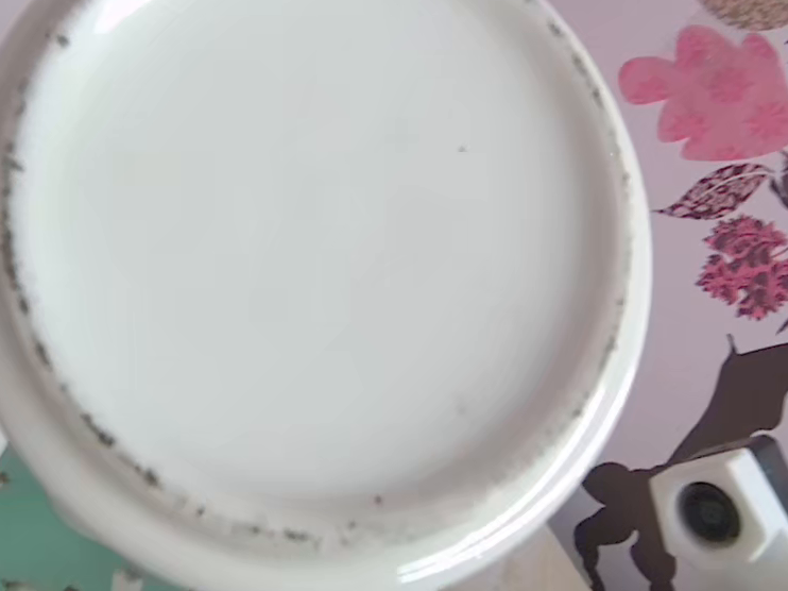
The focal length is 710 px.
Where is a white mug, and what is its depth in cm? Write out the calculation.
Location: (297, 209)
Edge pixels: (81, 529), (601, 75)
Size in pixels = √((601 − 81)² + (529 − 75)²) = 690 px
Real size ≈ 7.4 cm
Distance from the camera = focal length × real size ÷ size in pixels = 710 × 7.4 ÷ 690 = 7.6 cm
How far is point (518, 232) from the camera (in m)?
0.081
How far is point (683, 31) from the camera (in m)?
0.661
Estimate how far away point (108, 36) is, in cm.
7.5
